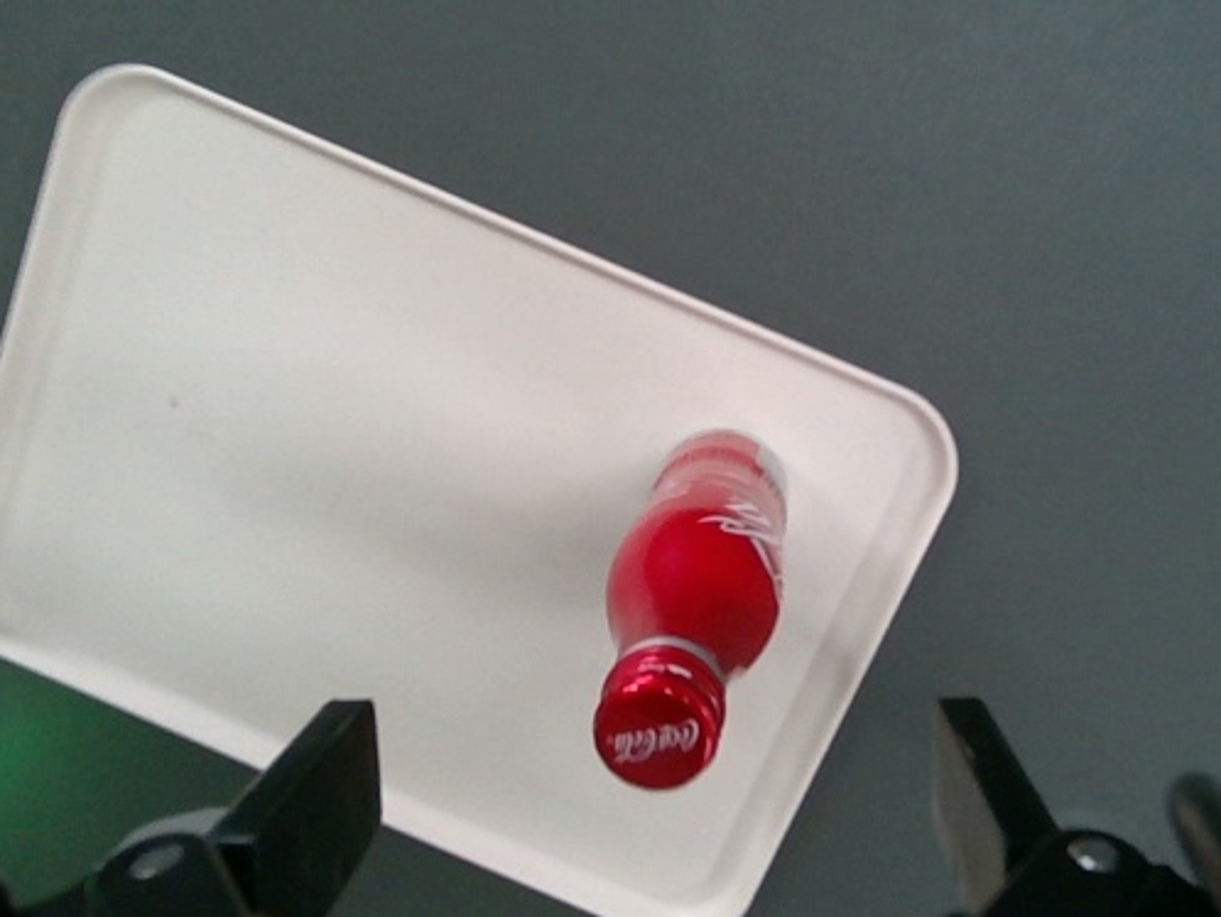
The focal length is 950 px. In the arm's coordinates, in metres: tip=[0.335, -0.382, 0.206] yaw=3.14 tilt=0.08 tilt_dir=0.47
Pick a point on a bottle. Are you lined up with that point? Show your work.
Bottle: at (699, 599)
Going straight down, the gripper lands at: (654, 685)
Error right in the picture ≈ 0.004 m
Error up in the picture ≈ -0.001 m
Picture right, in the arm's axes = (cos(yaw), sin(yaw)) = (cos(3.14), sin(3.14)) = (-1.000, 0.002)
Picture up, in the arm's axes = (-sin(yaw), cos(yaw)) = (-0.002, -1.000)
Move = error right × picture right + error up × picture up = 0.004 × (-1.000, 0.002) + (-0.001) × (-0.002, -1.000) = (-0.004, 0.001) m
Goal = tip + move = (0.335, -0.382) + (-0.004, 0.001) = (0.331, -0.381) m
Length of the move = √((-0.004)² + 0.001²) = 0.004 m
Lined up (within 0.02 m)? 0.004 < 0.02, so yes
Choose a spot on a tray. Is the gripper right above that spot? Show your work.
Tray: at (302, 464)
Going straight down, the gripper lands at: (654, 685)
Error right in the picture ≈ -0.164 m
Error up in the picture ≈ -0.008 m, ignoring height (the point only appears above the landing spot because of the viewpoint)
Picture right, in the arm's axes = (cos(yaw), sin(yaw)) = (cos(3.14), sin(3.14)) = (-1.000, 0.002)
Picture up, in the arm's axes = (-sin(yaw), cos(yaw)) = (-0.002, -1.000)
Move = error right × picture right + error up × picture up = -0.164 × (-1.000, 0.002) + (-0.008) × (-0.002, -1.000) = (0.164, 0.008) m
Goal = tip + move = (0.335, -0.382) + (0.164, 0.008) = (0.499, -0.374) m
Length of the move = √(0.164² + 0.008²) = 0.164 m
Lined up (within 0.02 m)? 0.164 ≥ 0.02, so no
